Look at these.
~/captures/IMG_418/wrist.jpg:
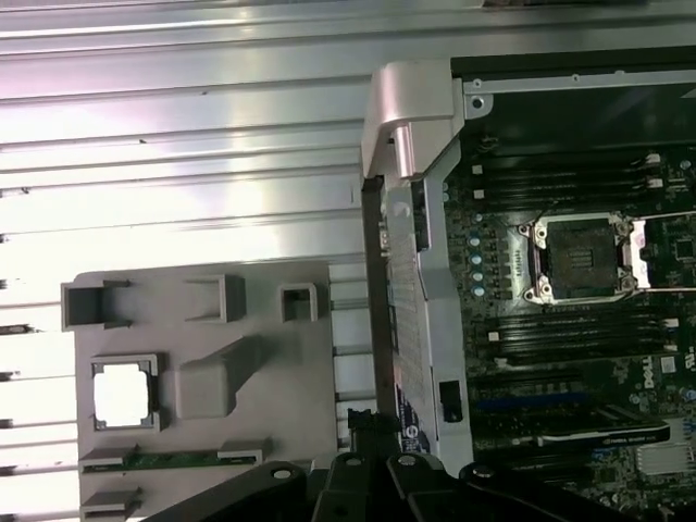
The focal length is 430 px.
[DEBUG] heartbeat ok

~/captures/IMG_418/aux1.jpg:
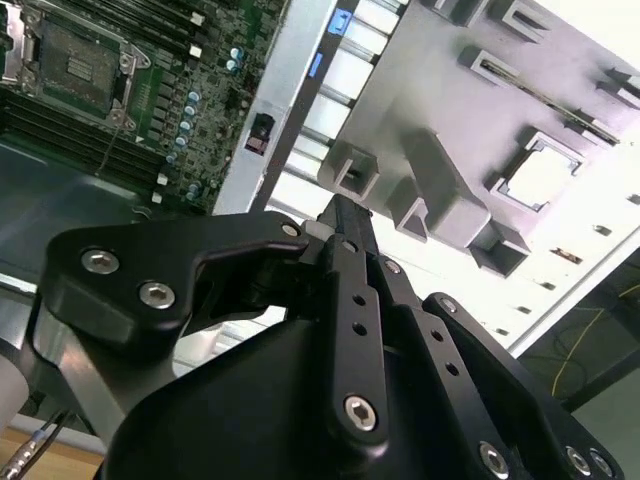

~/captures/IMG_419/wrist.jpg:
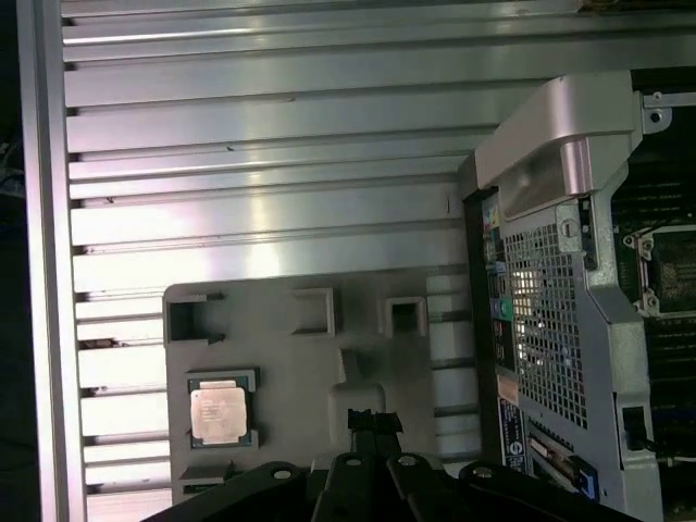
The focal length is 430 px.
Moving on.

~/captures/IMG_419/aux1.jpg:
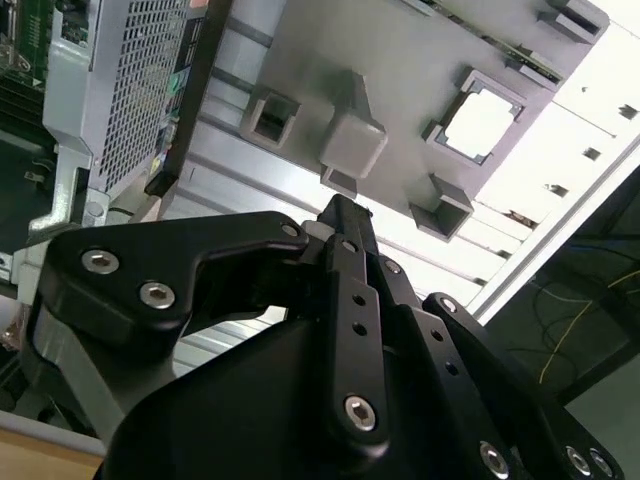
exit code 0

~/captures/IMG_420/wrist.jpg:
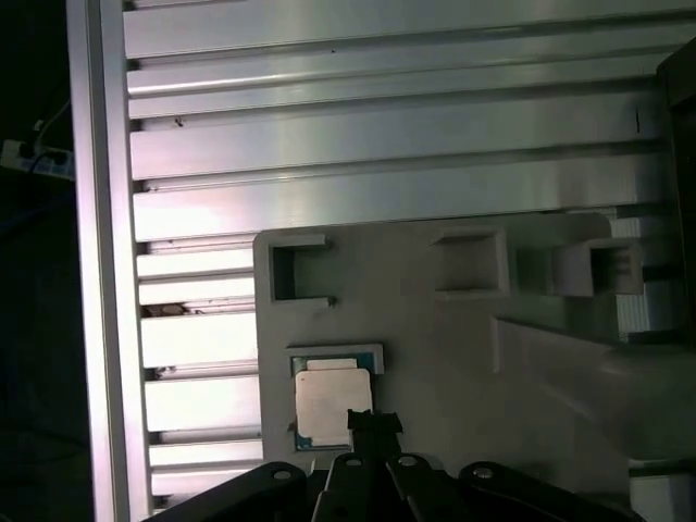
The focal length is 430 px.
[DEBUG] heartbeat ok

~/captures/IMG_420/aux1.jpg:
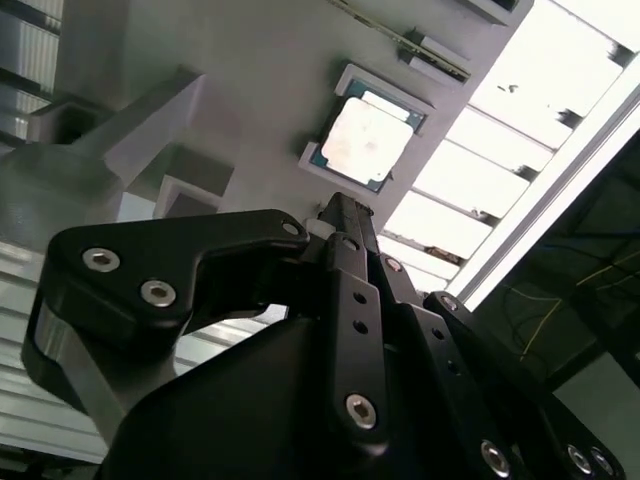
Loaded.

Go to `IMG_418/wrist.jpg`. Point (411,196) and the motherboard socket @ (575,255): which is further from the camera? motherboard socket @ (575,255)
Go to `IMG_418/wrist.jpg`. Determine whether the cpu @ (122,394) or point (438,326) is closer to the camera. point (438,326)
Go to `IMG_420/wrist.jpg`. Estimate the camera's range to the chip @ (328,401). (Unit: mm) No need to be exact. 244
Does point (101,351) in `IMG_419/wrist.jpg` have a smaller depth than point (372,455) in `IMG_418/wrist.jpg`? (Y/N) N.
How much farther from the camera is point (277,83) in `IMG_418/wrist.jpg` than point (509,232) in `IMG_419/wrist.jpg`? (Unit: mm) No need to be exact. 78
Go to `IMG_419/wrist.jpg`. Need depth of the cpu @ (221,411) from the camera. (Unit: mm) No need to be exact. 336
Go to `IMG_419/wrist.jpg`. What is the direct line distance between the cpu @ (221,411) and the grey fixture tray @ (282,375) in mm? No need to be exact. 54
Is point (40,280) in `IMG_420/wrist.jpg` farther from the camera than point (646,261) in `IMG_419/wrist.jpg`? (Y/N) Y.
